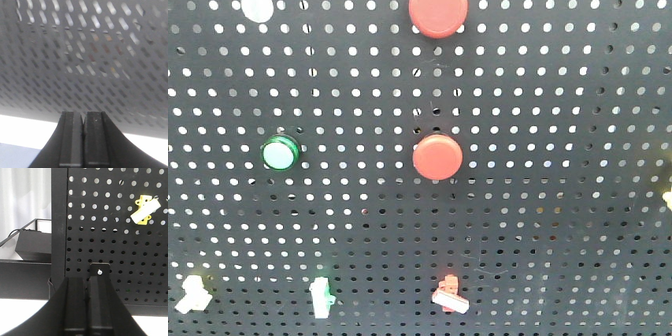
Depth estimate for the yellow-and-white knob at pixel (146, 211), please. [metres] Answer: 0.210 m
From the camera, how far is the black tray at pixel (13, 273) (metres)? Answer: 0.293 m
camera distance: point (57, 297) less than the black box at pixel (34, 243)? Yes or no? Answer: yes
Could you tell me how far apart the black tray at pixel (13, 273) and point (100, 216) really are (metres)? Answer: 0.176 m
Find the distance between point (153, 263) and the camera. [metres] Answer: 0.260 m
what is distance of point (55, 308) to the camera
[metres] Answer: 0.076 m
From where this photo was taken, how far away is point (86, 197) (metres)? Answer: 0.221 m
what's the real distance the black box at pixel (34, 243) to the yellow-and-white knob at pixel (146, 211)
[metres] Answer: 0.189 m
